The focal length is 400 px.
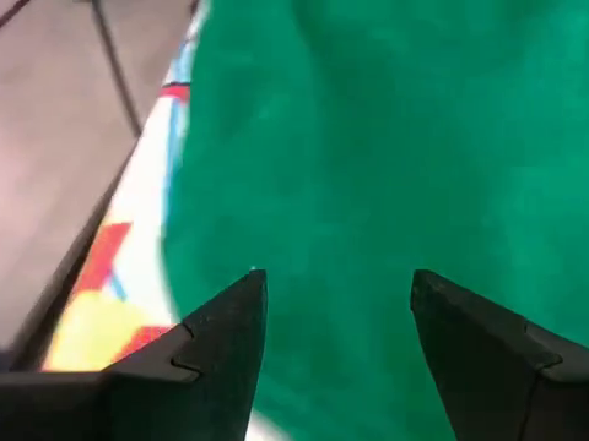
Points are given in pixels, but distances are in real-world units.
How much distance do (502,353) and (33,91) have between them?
2017mm

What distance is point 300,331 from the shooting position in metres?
0.146

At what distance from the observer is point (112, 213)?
7.10 inches

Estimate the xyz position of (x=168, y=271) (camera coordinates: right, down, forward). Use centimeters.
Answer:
(-5.0, 2.0, 16.0)

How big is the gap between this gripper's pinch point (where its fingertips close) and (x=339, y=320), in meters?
0.042

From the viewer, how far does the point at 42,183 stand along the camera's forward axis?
138.2cm

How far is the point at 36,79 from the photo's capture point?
1703 millimetres

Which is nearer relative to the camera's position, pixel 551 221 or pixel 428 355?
pixel 428 355

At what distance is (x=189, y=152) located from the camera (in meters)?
0.189

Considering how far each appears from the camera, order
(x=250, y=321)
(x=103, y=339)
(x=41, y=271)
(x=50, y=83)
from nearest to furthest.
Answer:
(x=250, y=321) → (x=103, y=339) → (x=41, y=271) → (x=50, y=83)

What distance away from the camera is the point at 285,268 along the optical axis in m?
0.159

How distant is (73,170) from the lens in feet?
4.569

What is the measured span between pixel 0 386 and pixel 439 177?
0.556 feet

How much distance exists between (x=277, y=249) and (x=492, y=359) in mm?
105

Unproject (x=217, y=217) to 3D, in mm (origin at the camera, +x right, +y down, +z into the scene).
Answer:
(-33, -1, 171)

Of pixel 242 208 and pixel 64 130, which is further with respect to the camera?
pixel 64 130

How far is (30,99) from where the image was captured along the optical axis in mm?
1632

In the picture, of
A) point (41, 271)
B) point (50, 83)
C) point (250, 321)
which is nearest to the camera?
point (250, 321)

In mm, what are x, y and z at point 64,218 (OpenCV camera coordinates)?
(-733, -6, 1285)

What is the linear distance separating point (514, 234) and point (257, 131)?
12.3cm

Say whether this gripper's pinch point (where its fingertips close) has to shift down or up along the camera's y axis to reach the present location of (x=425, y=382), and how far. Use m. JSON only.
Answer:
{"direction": "down", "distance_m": 0.036}

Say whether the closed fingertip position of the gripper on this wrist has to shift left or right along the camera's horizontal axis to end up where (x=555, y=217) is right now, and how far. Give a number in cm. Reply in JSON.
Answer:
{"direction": "right", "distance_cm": 9.2}

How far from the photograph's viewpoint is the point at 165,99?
220 millimetres

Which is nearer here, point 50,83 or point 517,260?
point 517,260

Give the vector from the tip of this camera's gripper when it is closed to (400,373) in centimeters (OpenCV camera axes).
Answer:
(2.2, 3.4, 2.6)

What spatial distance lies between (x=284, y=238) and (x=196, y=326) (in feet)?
0.316
